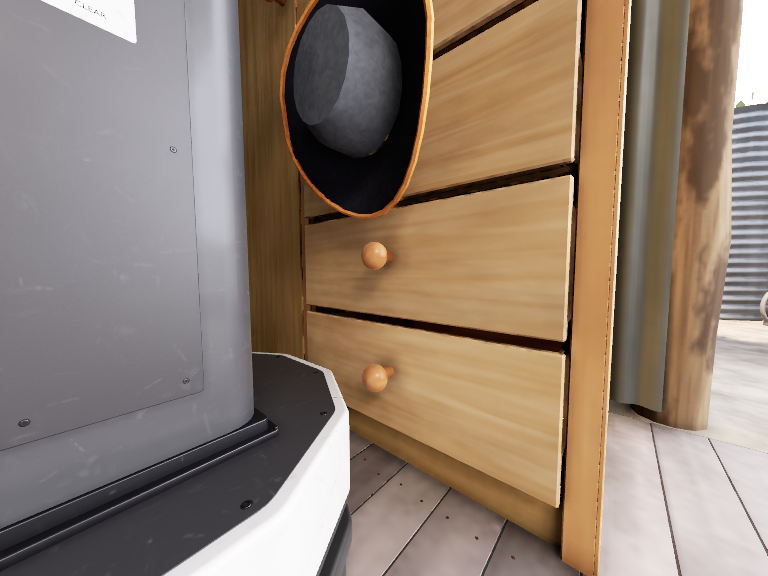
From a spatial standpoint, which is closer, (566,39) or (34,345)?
(34,345)

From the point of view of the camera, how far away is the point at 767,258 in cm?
219.9

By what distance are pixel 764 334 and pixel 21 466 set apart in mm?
3136

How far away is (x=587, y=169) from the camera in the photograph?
14.03 inches

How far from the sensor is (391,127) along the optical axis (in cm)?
45.2

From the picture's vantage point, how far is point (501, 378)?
0.425 meters

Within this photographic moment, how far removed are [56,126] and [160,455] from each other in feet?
0.801

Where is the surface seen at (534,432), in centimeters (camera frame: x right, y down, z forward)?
(22.0, 21.1, 39.8)

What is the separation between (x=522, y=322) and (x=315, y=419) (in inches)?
12.31

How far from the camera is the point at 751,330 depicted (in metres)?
1.882

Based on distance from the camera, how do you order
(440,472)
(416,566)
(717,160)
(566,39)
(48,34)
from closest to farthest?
(48,34) < (566,39) < (416,566) < (440,472) < (717,160)

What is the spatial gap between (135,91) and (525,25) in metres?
0.472

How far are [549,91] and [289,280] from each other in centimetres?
74.6

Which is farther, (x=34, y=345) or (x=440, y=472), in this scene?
(x=440, y=472)

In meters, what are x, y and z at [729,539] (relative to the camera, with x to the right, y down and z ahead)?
(0.547, 0.398, 0.432)

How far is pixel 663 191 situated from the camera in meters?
0.717

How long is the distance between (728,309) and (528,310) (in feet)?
10.573

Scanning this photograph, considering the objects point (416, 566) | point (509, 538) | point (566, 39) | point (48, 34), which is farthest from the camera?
point (509, 538)

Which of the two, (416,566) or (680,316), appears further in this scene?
(680,316)

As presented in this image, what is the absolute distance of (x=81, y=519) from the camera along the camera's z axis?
183 mm

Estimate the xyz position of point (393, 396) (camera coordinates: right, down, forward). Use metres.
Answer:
(0.020, 0.228, 0.573)

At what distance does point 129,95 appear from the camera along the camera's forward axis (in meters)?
0.198

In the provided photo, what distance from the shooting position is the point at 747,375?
109.3cm
